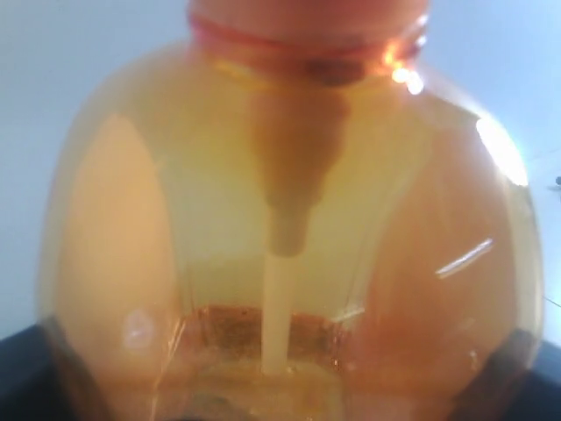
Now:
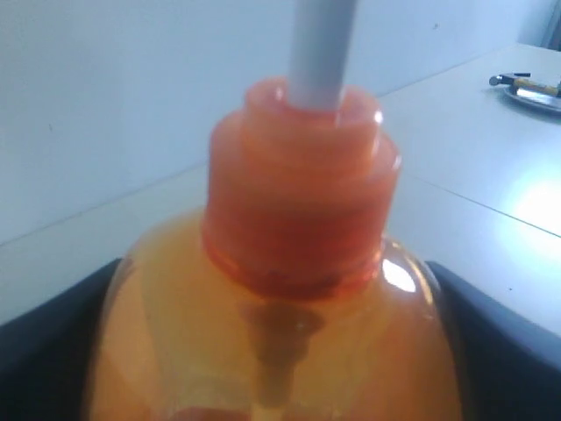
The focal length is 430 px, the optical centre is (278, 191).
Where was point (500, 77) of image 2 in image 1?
out of view
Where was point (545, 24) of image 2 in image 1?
out of view
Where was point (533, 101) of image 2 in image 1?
out of view
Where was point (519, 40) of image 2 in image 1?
out of view
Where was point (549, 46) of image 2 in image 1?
out of view
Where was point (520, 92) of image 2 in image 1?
out of view
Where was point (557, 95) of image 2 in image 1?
out of view
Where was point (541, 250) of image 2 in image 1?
out of view
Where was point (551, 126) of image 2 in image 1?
out of view
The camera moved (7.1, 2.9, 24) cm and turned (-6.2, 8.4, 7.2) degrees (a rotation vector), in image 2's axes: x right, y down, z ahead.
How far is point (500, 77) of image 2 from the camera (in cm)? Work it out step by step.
Same point in image 1: out of view, so can't triangulate
Depth by eye: about 91.4 cm
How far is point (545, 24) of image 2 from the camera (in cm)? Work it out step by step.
Same point in image 1: out of view, so can't triangulate
Depth by eye: about 152.2 cm
